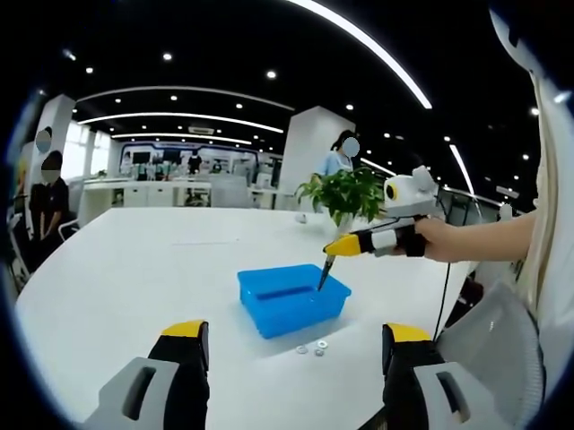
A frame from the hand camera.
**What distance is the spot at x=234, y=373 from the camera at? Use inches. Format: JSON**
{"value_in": 7}

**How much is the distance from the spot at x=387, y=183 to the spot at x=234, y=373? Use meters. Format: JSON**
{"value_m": 0.35}

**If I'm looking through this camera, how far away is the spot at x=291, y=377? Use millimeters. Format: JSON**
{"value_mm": 182}

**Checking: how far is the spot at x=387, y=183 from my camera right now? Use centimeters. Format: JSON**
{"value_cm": 27}

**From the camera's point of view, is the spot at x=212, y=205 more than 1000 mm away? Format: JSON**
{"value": true}

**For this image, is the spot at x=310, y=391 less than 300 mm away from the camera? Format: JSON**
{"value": true}

